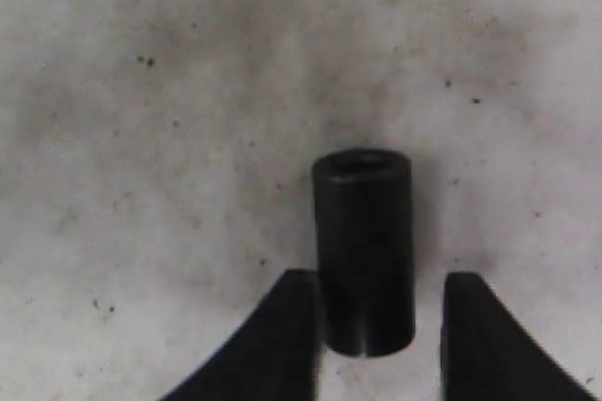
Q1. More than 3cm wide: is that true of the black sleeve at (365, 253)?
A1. Nope.

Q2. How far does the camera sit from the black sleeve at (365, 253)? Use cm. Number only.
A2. 11.2

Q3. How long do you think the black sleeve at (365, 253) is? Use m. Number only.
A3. 0.037

